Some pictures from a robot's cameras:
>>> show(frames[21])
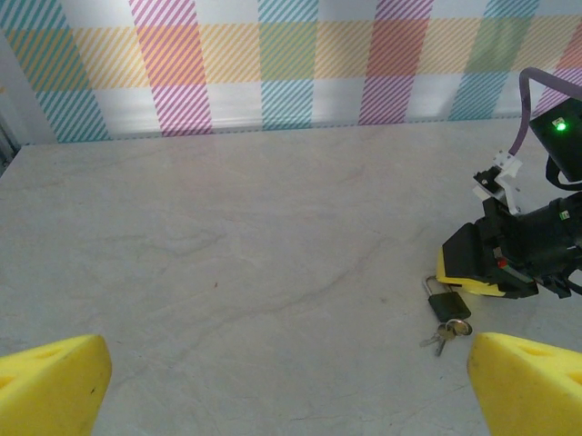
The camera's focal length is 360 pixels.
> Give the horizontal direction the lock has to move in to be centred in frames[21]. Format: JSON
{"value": "left"}
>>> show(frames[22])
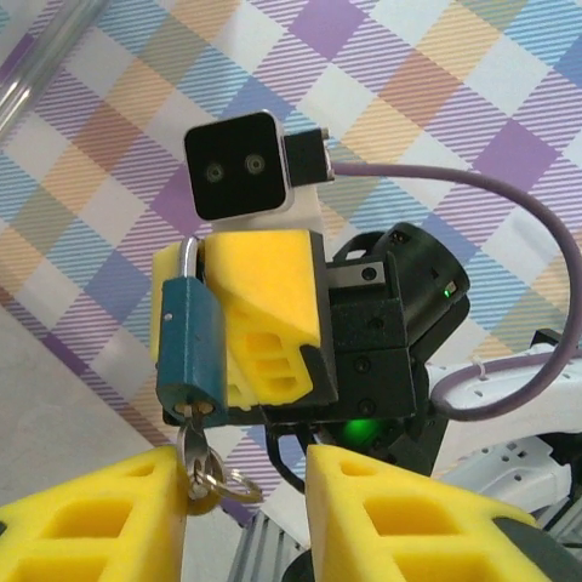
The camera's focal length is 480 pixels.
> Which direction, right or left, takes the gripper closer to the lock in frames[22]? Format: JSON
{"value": "left"}
